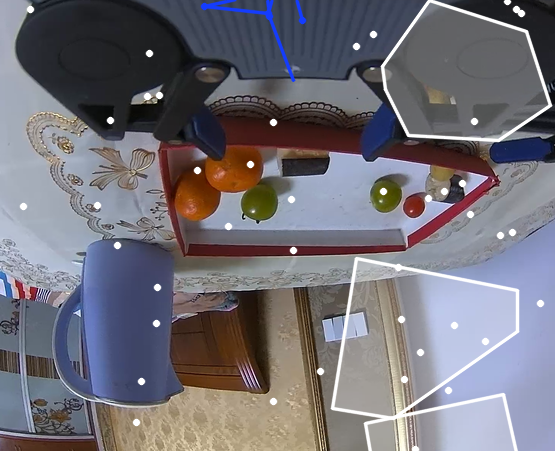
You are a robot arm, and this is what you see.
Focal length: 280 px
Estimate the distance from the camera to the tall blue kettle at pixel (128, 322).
Estimated at 32.6cm.
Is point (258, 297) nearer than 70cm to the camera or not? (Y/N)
N
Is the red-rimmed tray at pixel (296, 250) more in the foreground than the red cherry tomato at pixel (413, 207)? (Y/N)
N
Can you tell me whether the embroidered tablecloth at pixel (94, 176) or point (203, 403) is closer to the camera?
The nearer one is the embroidered tablecloth at pixel (94, 176).
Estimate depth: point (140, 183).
24.7cm or so.
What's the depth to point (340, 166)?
Roughly 25.6cm.
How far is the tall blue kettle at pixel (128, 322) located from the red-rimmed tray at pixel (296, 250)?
Somewhere around 24.6cm.
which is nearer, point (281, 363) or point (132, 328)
Point (132, 328), it seems.
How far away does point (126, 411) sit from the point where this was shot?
Around 175.8cm.
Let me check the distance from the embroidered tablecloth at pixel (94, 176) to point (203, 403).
They're about 155.1cm apart.
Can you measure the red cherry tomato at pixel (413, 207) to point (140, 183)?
roughly 29.9cm
